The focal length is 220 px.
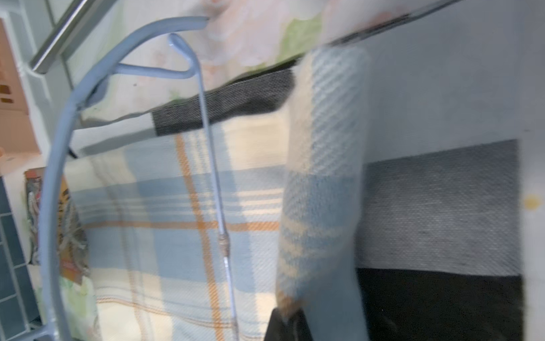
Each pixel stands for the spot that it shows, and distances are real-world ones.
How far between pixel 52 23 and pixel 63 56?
0.131ft

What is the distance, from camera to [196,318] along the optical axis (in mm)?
235

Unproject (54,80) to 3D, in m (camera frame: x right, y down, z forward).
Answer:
(-0.299, -0.114, 0.333)

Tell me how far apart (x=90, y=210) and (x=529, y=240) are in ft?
1.413

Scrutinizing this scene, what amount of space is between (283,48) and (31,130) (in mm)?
477

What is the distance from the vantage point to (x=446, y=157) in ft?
0.455

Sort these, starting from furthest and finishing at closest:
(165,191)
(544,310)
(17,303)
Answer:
(17,303) → (165,191) → (544,310)

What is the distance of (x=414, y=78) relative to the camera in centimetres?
14.5

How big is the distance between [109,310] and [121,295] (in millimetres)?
40

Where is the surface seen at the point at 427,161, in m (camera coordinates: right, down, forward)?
(0.101, -0.005, 0.144)

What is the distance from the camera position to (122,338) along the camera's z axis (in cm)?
30.9

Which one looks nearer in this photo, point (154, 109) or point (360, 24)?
point (360, 24)

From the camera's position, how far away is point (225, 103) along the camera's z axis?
0.718 ft

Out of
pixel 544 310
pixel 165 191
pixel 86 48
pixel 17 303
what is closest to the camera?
pixel 544 310

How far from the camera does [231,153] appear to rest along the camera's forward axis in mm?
192

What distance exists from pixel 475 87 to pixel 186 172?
225 millimetres

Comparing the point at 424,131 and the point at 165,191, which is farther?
the point at 165,191

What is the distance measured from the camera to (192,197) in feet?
0.727

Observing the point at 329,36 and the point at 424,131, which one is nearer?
the point at 424,131

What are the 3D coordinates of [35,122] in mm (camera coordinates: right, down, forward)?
(-320, -58, 324)

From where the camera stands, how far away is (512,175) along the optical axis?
12.4cm

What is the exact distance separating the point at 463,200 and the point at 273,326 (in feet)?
0.448

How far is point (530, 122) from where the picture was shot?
12.0 cm
